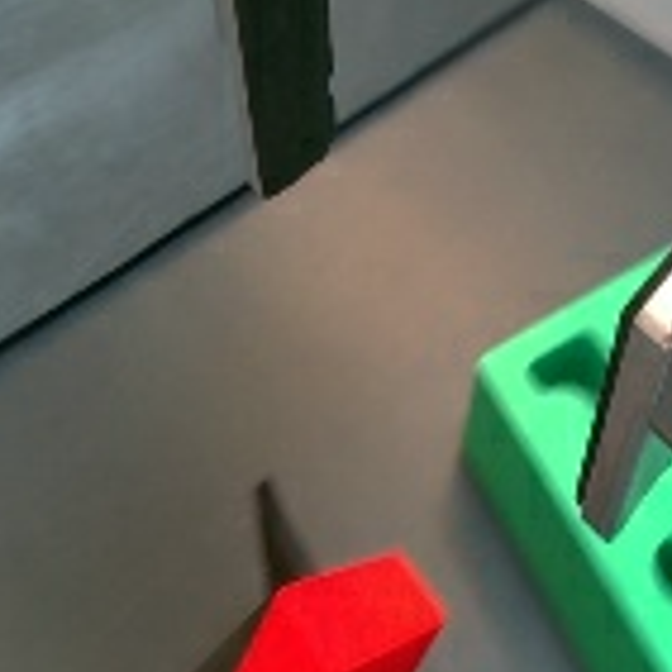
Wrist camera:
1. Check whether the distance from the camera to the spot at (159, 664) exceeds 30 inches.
No
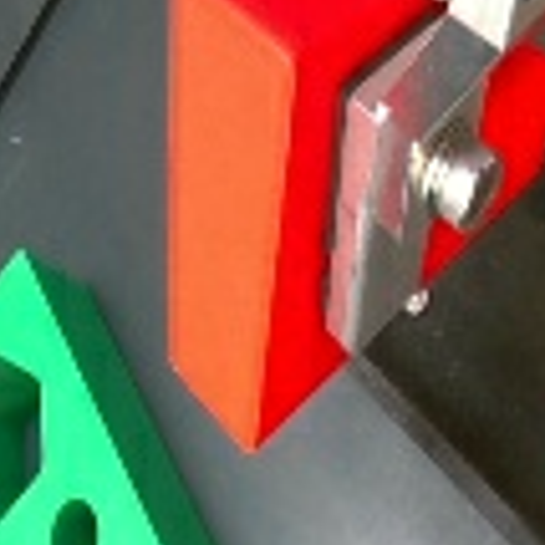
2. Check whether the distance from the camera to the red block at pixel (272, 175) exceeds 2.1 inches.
Yes
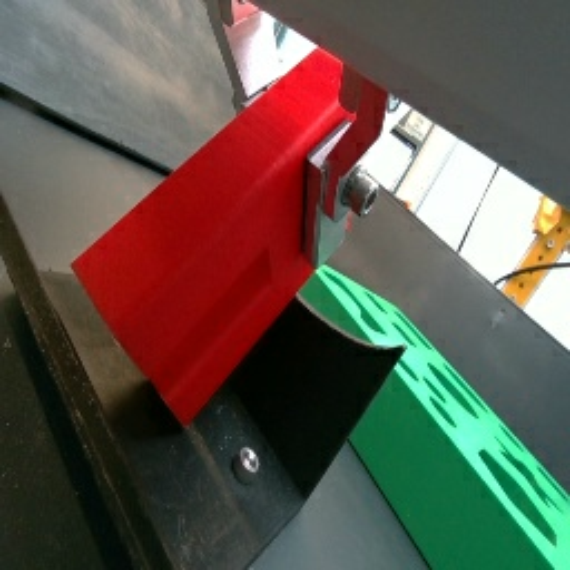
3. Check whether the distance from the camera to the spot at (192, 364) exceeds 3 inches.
Yes
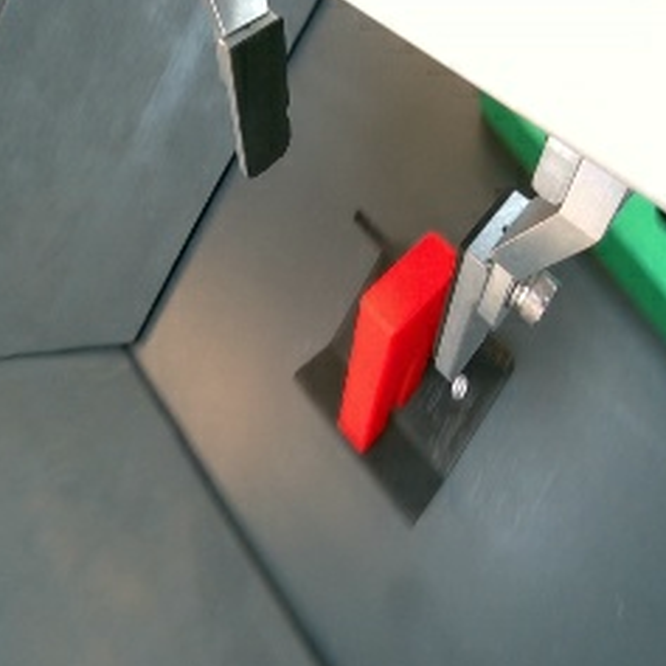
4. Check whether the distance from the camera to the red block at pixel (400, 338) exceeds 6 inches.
Yes
